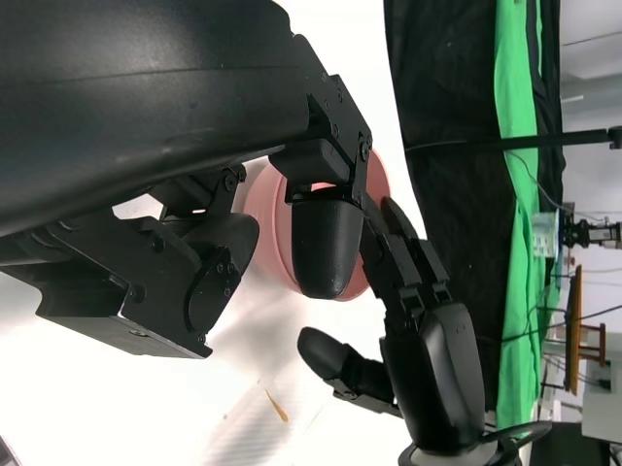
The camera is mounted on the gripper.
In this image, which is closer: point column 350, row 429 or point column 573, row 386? point column 350, row 429
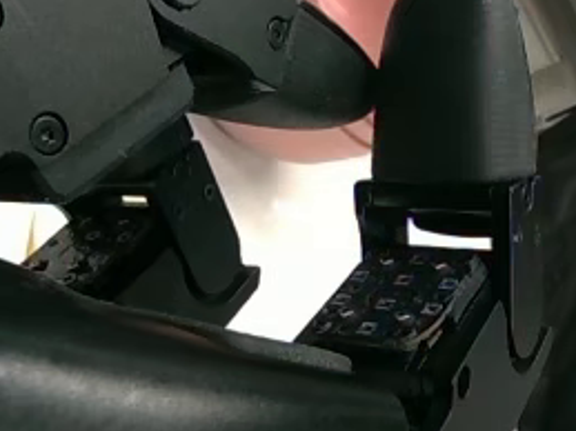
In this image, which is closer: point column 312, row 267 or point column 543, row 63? point column 312, row 267
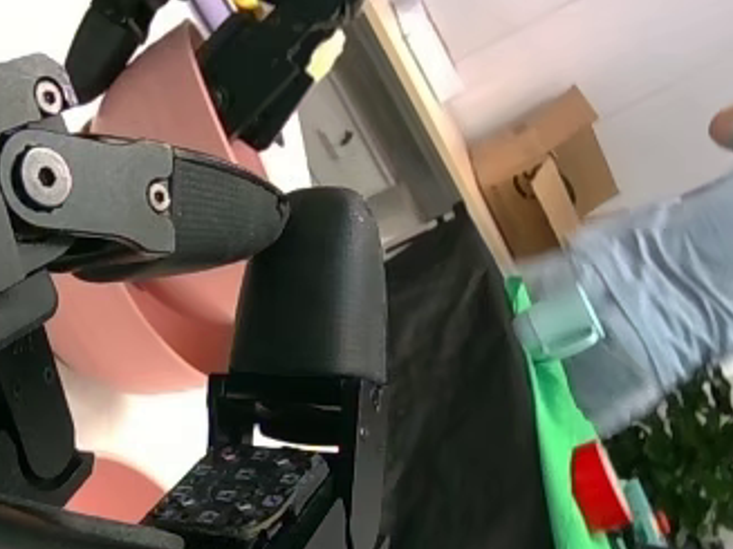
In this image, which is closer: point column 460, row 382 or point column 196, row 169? point column 196, row 169
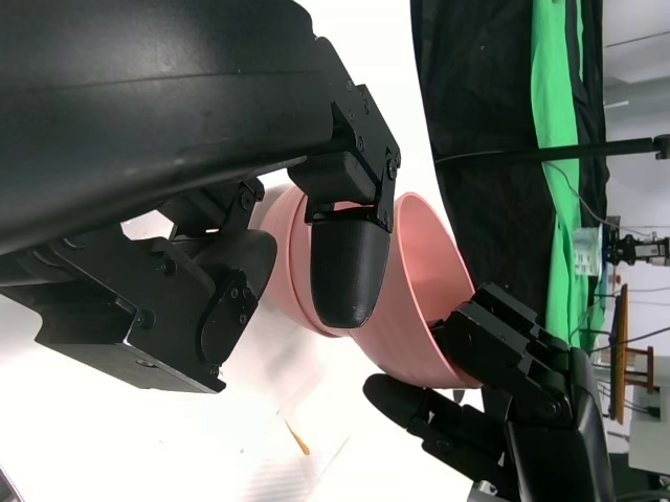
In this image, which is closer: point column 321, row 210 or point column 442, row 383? point column 321, row 210
